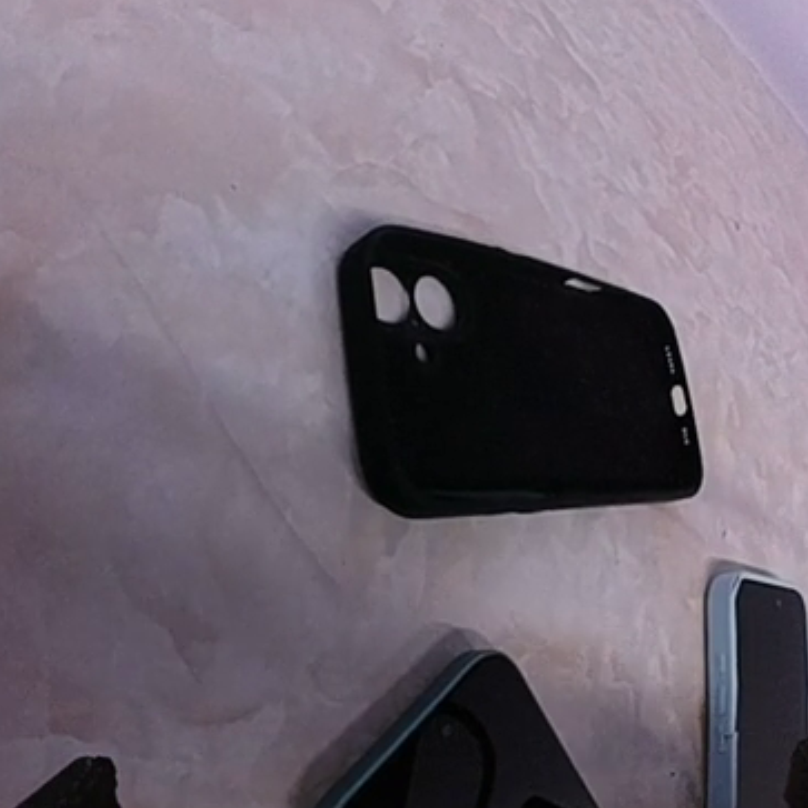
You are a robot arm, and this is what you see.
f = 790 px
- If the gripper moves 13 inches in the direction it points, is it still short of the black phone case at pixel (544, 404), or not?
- no
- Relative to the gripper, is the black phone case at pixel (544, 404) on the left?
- no
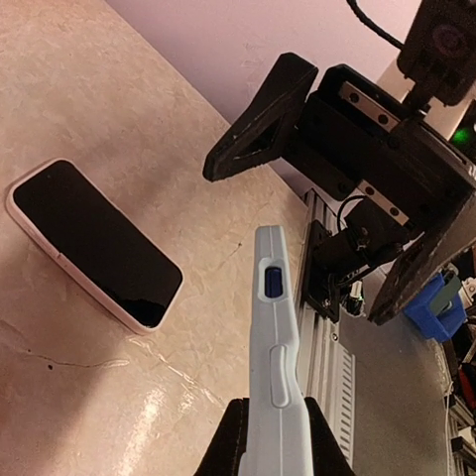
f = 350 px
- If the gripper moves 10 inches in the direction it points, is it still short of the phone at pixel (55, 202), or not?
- no
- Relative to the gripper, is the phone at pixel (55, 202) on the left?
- yes
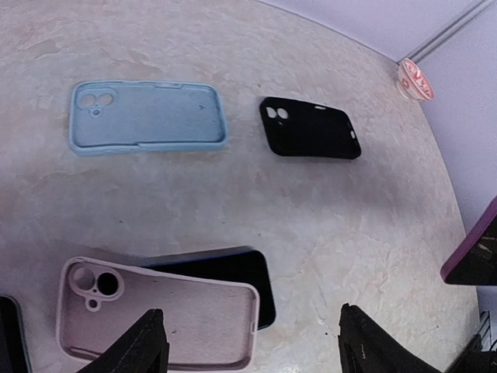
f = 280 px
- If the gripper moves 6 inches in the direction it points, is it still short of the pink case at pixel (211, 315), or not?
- no
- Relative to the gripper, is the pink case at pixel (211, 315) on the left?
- yes
